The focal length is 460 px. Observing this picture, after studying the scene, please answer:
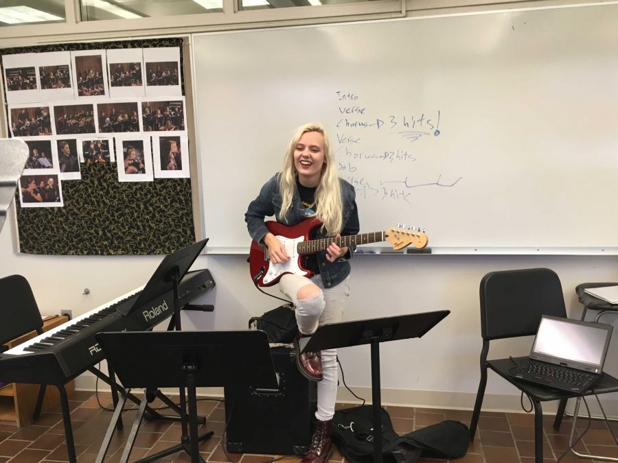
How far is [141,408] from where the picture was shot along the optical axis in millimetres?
2154

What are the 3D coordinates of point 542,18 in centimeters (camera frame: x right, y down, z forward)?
(120, -109, 235)

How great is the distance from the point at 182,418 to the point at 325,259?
1.07 m

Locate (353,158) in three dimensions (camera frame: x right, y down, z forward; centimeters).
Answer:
(25, -41, 261)

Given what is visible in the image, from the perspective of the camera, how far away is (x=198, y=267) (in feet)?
9.45

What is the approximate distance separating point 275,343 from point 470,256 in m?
1.21

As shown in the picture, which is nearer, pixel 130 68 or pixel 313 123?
pixel 313 123

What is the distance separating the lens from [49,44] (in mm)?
2781

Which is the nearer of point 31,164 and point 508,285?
point 508,285

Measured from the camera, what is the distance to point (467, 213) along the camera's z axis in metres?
2.55

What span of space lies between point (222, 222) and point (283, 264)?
72 cm

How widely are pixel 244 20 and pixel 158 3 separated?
553mm

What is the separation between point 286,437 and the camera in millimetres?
2332

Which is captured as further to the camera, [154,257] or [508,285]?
[154,257]

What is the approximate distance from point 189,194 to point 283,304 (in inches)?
34.7

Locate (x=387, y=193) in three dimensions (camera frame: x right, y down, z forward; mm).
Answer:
(446, -218, 2604)

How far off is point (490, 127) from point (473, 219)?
1.66 ft

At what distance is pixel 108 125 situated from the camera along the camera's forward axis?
2797mm

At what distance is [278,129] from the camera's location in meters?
2.66

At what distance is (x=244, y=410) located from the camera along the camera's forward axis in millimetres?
2344

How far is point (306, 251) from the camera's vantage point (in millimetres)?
2186
